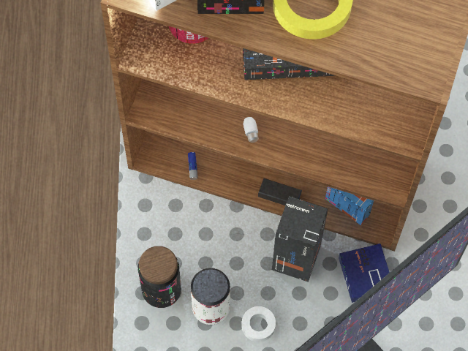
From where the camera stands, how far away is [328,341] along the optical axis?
75.19 inches

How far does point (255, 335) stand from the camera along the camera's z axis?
231.4cm

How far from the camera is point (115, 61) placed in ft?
6.749

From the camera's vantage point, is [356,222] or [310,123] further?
[356,222]

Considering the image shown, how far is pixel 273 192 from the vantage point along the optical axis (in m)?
2.401

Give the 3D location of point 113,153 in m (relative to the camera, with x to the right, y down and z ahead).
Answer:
(-0.314, -0.056, 3.493)

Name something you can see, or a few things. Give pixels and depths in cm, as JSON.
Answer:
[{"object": "block", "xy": [277, 191], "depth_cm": 240.2}]

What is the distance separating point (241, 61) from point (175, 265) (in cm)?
37.5

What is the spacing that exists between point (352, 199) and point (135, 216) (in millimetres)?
392

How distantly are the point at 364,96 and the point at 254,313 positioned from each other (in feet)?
1.569

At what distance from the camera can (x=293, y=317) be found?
7.697ft

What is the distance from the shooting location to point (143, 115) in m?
2.266

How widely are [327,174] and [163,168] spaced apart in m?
0.357

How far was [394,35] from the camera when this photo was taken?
6.170 ft

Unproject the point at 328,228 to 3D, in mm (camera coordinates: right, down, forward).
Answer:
(170, 95, 2401)

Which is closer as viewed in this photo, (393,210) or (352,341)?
(352,341)

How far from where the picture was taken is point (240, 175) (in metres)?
2.439

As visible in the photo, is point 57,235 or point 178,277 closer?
point 178,277
